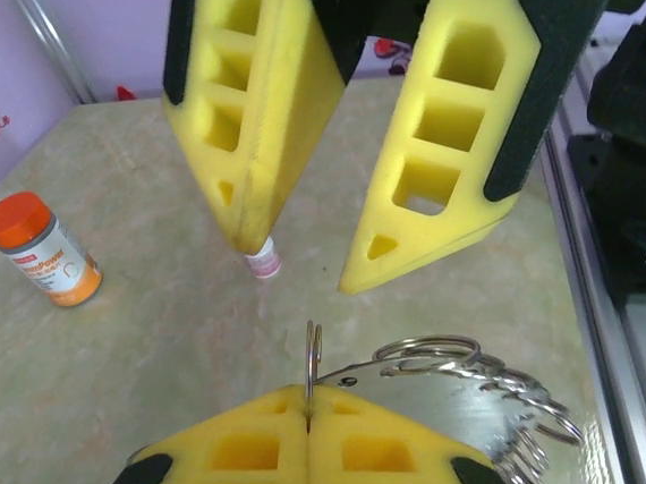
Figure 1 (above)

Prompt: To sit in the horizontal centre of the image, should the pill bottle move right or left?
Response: Right.

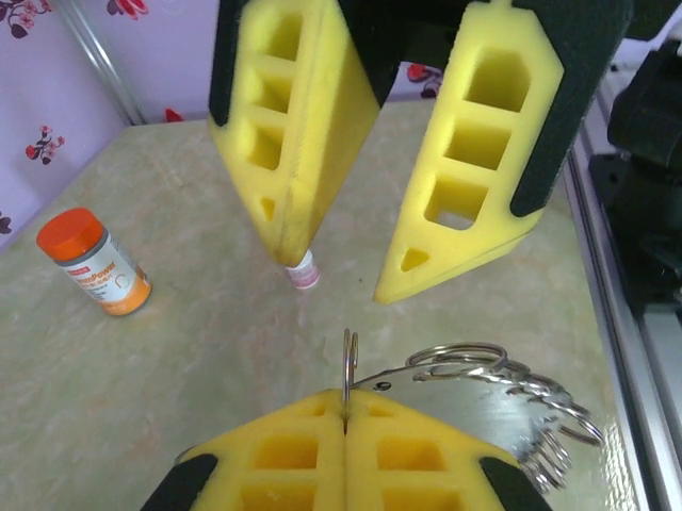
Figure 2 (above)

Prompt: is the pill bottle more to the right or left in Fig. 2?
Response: Left.

